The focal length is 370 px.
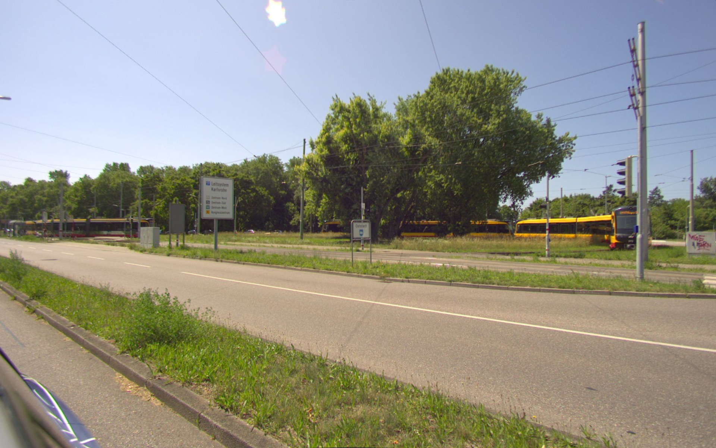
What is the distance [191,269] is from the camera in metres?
15.3

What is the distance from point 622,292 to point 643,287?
0.65 m

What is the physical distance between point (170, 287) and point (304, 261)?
21.2ft

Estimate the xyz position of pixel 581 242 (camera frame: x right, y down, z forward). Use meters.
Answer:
(18.78, 1.61, 30.57)

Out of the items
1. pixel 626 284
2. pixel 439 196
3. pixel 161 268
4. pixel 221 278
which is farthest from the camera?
pixel 439 196

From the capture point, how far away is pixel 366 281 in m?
12.1

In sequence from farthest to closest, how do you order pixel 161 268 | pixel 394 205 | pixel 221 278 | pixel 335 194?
pixel 394 205 → pixel 335 194 → pixel 161 268 → pixel 221 278

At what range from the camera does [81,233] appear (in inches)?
2659

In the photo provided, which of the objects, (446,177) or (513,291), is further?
(446,177)

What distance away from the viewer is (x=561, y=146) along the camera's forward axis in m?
35.7

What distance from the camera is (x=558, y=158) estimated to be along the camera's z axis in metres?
35.6

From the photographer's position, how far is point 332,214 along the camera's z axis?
39.2 metres

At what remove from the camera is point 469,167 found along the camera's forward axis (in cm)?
3827

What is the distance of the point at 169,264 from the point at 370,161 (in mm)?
20694

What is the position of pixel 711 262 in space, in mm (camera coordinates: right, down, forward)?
(16254, 1752, 16841)

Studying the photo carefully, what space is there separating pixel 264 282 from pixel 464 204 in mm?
38821

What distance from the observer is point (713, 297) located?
8.53 metres

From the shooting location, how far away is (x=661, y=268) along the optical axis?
15.1 m

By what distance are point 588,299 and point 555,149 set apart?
3183cm

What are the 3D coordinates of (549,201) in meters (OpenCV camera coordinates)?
(11.06, -1.18, 20.86)

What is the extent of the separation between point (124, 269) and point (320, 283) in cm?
916

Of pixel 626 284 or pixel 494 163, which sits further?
pixel 494 163

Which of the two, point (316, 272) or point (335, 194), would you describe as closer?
point (316, 272)
